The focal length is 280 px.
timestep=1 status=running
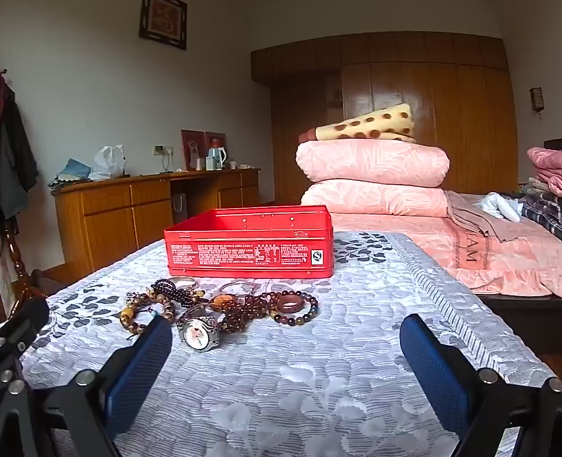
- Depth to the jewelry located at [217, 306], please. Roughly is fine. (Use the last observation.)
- 29 cm
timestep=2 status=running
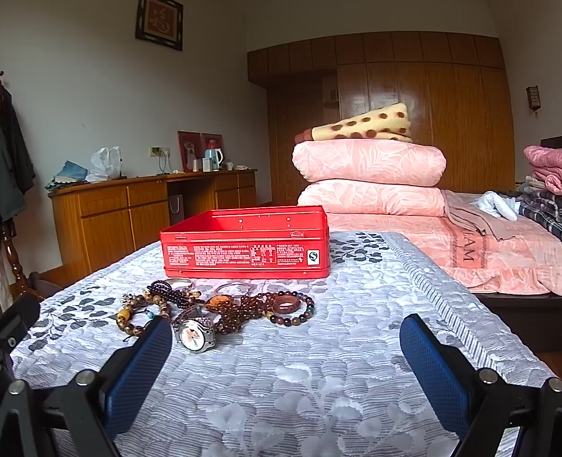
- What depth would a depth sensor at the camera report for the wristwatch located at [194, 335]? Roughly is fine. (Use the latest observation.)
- 22 cm
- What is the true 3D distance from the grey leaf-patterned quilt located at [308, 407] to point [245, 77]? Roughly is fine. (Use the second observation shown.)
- 438 cm
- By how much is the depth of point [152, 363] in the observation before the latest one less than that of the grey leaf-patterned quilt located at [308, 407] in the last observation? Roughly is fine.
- 7 cm
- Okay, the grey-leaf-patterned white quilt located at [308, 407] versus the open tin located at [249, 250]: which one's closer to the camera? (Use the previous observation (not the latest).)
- the grey-leaf-patterned white quilt
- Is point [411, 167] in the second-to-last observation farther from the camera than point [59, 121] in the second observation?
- no
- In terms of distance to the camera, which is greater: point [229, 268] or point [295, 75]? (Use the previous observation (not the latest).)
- point [295, 75]
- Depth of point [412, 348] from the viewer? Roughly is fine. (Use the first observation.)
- 9 cm
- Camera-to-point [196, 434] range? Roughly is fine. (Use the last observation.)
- 13 cm
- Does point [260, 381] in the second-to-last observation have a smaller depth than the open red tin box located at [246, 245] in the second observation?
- yes
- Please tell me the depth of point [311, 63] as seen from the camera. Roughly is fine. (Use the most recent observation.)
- 346 cm
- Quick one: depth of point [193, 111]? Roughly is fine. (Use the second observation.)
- 290 cm
